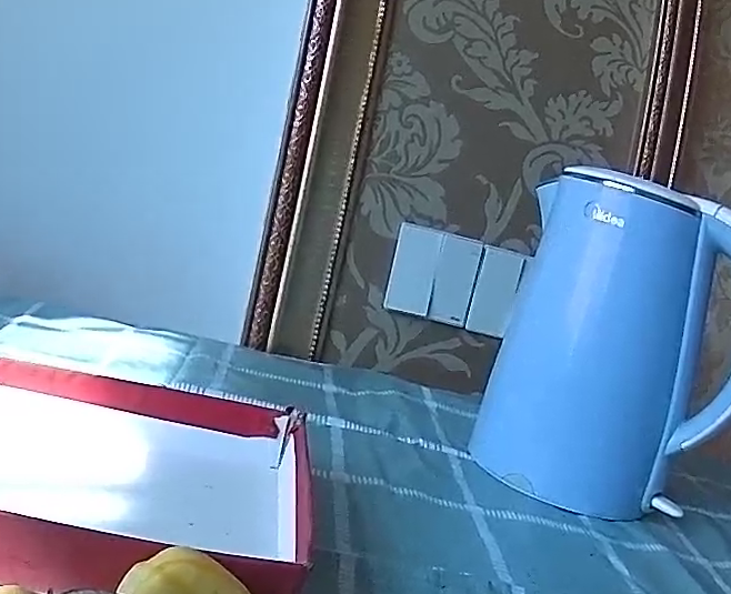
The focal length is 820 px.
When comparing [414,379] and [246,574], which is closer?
[246,574]

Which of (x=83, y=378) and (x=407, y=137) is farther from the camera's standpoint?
(x=407, y=137)

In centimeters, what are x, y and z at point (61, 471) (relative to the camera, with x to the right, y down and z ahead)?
(-15.2, 8.6, 39.2)

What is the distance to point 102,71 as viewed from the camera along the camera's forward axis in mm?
854

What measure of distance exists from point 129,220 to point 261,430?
0.474 metres

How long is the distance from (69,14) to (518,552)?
723 mm

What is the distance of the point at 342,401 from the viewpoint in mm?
670

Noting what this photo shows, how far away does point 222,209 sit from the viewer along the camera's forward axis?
2.875 ft

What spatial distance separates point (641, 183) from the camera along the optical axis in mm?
554

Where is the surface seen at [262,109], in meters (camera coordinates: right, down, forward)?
(-0.102, -0.200, 0.866)

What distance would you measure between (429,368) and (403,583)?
0.493 metres

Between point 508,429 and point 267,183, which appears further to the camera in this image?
point 267,183

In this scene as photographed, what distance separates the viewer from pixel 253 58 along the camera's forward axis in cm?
86.0

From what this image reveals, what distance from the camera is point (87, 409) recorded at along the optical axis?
455mm

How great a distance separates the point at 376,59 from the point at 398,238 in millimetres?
181

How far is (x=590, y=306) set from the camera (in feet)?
1.854

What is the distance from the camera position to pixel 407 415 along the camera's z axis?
26.05 inches

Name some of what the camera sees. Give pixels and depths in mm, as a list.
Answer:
- blue electric kettle (616, 346): 558 mm
- shallow red box (4, 524): 269 mm
